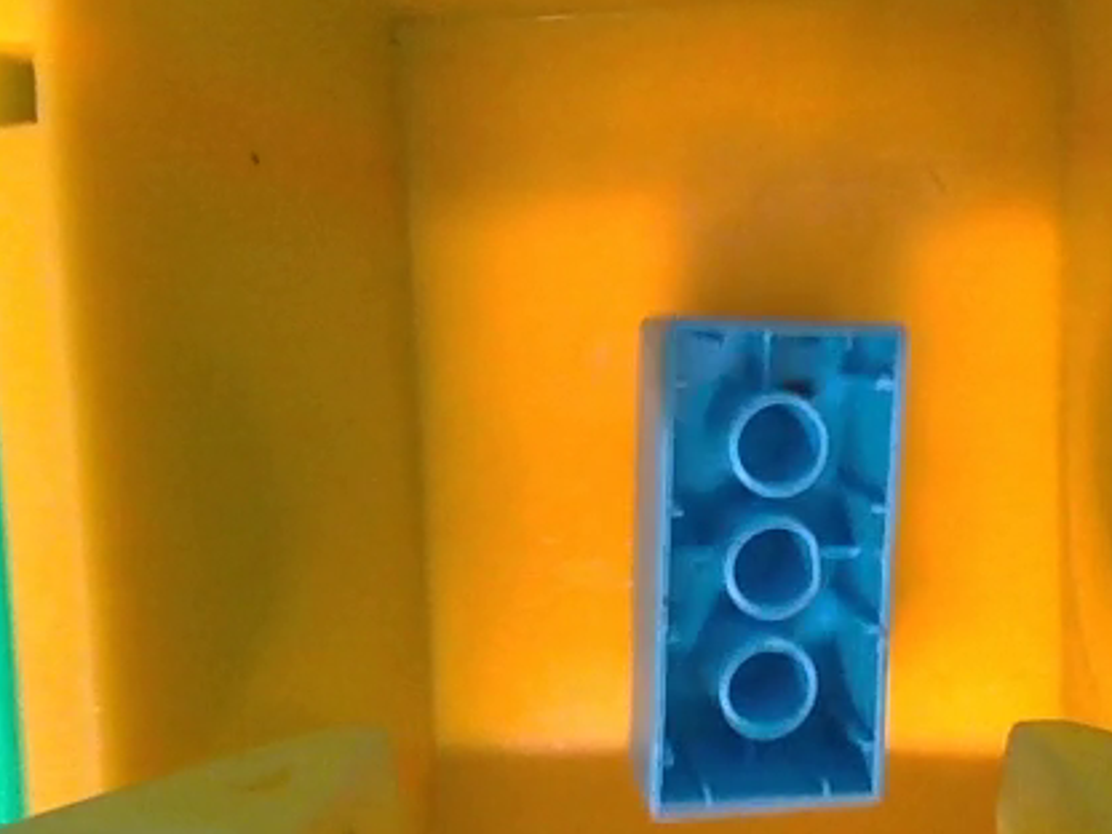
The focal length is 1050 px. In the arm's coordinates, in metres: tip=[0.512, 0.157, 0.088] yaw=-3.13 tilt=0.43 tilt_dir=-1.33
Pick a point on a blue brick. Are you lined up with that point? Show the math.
Blue brick: at (768, 421)
Spot straight below the gripper: (730, 636)
Offset right in the image ≈ 0.005 m
Offset up in the image ≈ 0.029 m
Image right, in the arm's axes = (cos(yaw), sin(yaw)) = (cos(-3.13), sin(-3.13)) = (-1.000, -0.012)
Image up, in the arm's axes = (-sin(yaw), cos(yaw)) = (0.012, -1.000)
Move = offset right × image right + offset up × image up = 0.005 × (-1.000, -0.012) + 0.029 × (0.012, -1.000) = (-0.005, -0.029) m
Target = tip + move = (0.512, 0.157) + (-0.005, -0.029) = (0.507, 0.128) m
Length of the move = √((-0.005)² + (-0.029)²) = 0.029 m
Lined up (within 0.02 m)? 0.029 ≥ 0.02, so no
